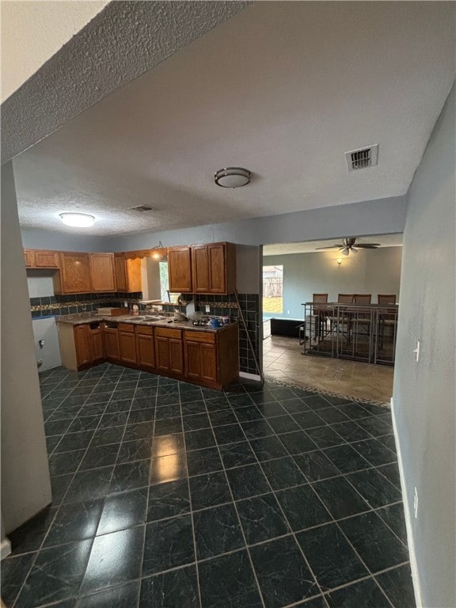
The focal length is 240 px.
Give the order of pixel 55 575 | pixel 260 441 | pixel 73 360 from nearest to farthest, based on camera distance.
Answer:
pixel 55 575
pixel 260 441
pixel 73 360

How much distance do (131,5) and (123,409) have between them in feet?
11.2

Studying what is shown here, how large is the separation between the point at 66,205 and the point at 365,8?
3055 mm

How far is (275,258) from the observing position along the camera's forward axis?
31.0ft

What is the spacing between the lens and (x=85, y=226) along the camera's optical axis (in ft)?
11.0

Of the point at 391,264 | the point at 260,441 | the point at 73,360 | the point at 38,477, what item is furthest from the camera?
the point at 391,264

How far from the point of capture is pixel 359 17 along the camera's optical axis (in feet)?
2.63

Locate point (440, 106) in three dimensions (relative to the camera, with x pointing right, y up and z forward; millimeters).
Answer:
(1076, 1000, 1213)

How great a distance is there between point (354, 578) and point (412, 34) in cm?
253

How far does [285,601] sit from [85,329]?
14.5 ft

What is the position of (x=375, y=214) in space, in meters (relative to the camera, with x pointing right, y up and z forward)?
(1.71, 1.04, 2.78)

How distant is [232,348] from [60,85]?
135 inches

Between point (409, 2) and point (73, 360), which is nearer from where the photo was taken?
point (409, 2)

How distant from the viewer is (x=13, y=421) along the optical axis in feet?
5.20

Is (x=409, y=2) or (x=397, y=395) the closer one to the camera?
(x=409, y=2)

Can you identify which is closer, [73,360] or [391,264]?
[73,360]

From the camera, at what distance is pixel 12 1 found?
679 millimetres

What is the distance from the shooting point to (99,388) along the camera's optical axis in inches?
144

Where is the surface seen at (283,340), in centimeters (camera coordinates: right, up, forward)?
(154, -103, 668)

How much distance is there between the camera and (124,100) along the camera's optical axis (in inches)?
45.2

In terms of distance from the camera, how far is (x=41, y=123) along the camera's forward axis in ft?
3.21

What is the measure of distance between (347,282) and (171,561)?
853 cm

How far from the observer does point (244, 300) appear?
12.8ft
